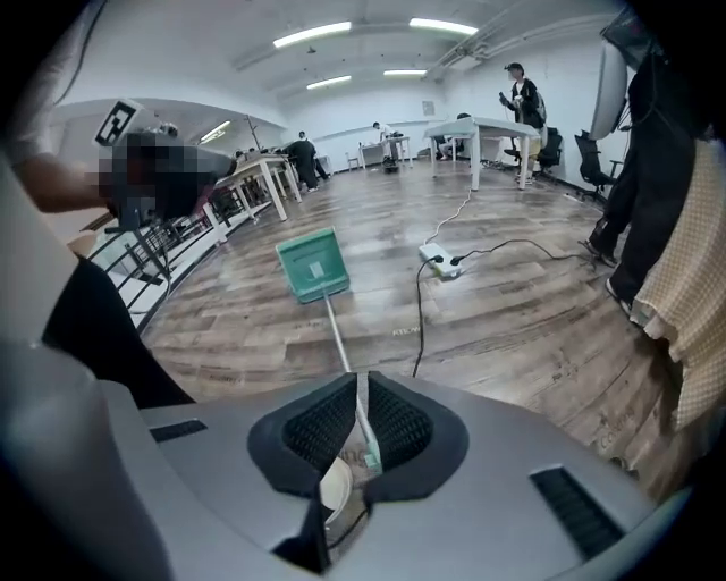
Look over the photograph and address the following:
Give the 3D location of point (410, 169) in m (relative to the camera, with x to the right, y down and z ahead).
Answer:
(1.115, -2.683, 3.362)

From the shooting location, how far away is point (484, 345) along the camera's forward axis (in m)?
0.414

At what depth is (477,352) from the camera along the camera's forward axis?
16.00 inches

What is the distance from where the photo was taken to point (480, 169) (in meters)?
2.662

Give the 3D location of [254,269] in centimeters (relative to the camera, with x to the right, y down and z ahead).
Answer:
(-69.4, -12.1, 101.7)

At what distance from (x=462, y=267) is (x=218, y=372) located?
1062mm

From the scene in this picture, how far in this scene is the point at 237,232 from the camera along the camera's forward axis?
208.8cm

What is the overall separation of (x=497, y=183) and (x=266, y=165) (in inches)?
111.75

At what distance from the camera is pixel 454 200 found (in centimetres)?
133.1

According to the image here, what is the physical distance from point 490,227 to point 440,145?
6.049 metres

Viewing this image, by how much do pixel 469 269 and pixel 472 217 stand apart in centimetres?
64.1

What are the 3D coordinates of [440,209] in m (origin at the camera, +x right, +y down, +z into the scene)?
(0.627, -0.618, 1.208)

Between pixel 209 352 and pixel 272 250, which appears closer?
pixel 209 352

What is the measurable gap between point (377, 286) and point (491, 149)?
19.007 ft

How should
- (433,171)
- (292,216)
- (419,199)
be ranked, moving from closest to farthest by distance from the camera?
1. (419,199)
2. (292,216)
3. (433,171)

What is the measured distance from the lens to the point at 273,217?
83.08 inches

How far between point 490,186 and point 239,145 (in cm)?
745.7

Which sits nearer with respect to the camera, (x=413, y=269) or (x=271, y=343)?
(x=271, y=343)

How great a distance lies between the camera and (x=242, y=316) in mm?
699

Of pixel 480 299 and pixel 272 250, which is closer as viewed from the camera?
pixel 480 299

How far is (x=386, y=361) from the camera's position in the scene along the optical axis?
1.471ft

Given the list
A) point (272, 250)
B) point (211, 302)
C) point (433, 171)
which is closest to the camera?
point (211, 302)

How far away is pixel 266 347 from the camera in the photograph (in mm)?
548
